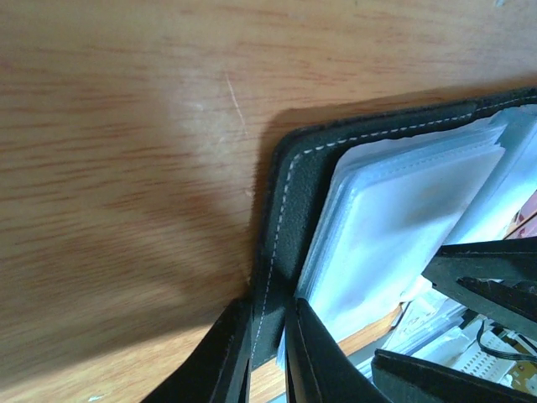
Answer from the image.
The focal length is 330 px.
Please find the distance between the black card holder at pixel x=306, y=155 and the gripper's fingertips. About 0.053 meters.
